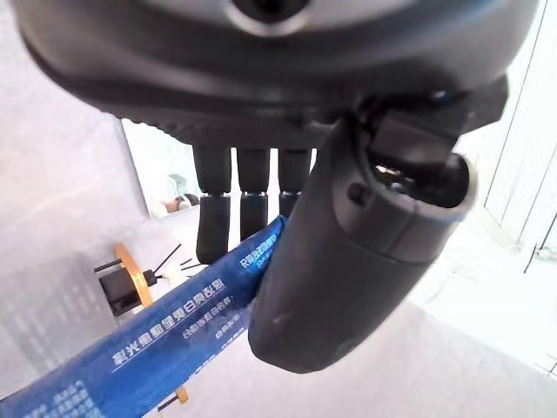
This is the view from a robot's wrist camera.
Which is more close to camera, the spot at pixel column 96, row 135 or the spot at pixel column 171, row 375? spot at pixel column 171, row 375
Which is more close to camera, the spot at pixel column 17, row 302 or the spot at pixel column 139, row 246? spot at pixel column 17, row 302
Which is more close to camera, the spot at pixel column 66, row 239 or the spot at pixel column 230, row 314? spot at pixel column 230, row 314
